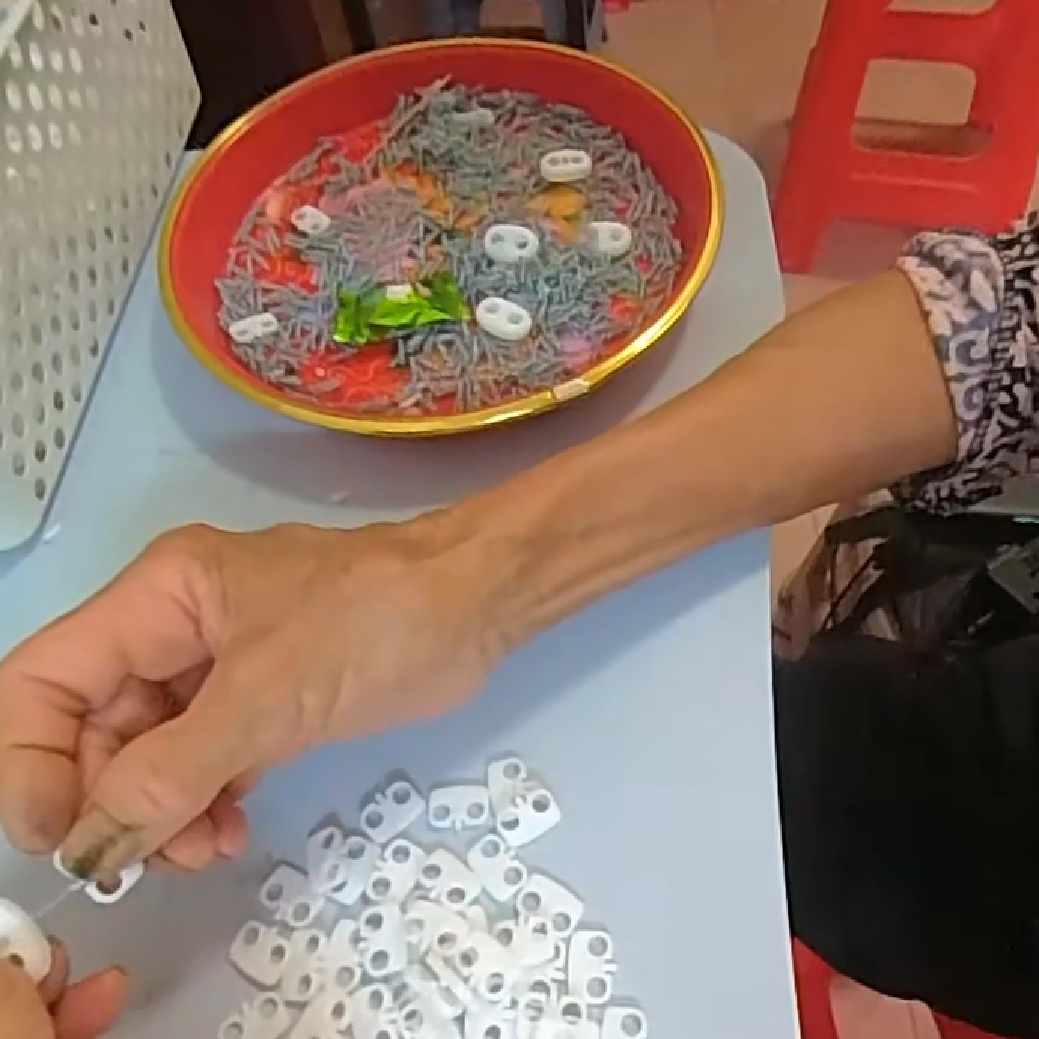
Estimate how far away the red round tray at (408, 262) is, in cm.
36.9
